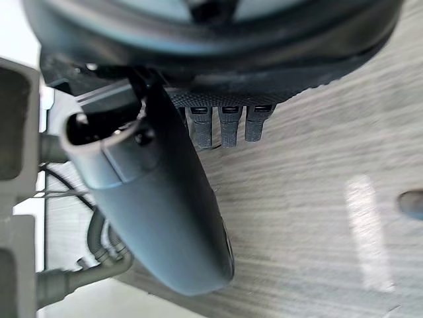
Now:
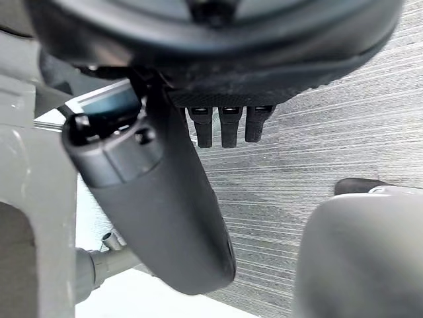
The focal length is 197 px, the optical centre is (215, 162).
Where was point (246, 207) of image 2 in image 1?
hidden
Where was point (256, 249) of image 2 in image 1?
hidden
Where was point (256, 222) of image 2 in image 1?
hidden
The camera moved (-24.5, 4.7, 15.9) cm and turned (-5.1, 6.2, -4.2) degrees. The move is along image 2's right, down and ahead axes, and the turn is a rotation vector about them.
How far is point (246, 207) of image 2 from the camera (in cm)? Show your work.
Match in image 1: hidden, so can't triangulate
Depth ≈ 67.2 cm
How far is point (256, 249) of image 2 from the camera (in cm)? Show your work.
Match in image 1: hidden, so can't triangulate
Depth ≈ 65.5 cm
